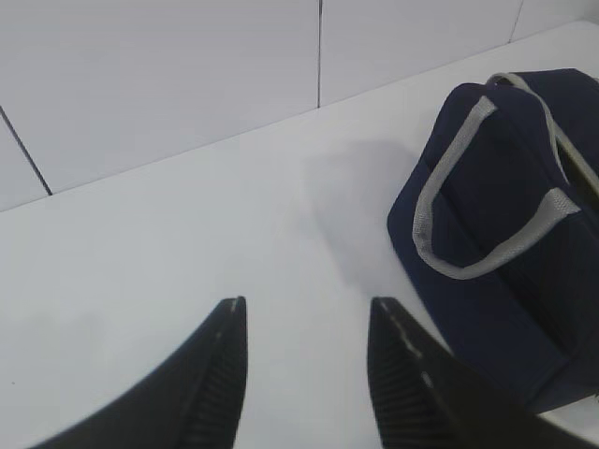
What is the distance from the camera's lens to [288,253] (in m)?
0.529

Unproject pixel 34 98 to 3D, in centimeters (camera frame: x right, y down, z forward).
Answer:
(-28.7, -12.0, 50.2)

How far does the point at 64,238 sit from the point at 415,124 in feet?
1.622

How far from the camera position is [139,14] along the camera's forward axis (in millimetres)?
493

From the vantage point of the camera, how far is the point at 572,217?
0.922 feet

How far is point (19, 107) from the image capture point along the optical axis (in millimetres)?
500

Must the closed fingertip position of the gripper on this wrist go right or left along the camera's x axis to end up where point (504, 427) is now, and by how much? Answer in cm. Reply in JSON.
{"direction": "right", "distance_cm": 2.6}

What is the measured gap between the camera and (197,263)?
522 mm

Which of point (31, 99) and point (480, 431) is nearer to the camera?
point (480, 431)

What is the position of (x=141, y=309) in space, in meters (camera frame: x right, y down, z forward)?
(-0.166, 0.105, 0.486)

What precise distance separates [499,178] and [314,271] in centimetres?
23.1

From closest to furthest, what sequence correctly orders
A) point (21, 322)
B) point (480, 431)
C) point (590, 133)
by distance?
point (480, 431) < point (590, 133) < point (21, 322)

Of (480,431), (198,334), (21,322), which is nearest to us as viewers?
(480,431)

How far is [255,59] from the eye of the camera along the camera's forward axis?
1.961 feet

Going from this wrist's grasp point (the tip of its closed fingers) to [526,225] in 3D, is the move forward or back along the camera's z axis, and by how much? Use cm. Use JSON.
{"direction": "forward", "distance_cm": 19.1}

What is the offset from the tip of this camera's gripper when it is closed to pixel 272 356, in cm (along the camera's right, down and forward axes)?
(-2.9, 10.8, 32.7)

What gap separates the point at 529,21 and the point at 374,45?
0.334 m

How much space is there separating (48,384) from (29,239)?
0.633 feet

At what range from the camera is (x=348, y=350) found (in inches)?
17.73

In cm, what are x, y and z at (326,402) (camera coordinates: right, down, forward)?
(2.4, 17.5, 41.8)

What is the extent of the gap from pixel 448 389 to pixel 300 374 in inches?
15.02

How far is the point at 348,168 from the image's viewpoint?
0.621 meters

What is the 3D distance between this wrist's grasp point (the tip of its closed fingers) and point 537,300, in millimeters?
261

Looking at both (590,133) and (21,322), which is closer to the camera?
(590,133)

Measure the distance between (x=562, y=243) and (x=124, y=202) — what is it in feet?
1.603

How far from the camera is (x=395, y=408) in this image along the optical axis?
0.093m

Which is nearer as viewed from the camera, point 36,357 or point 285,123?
point 36,357
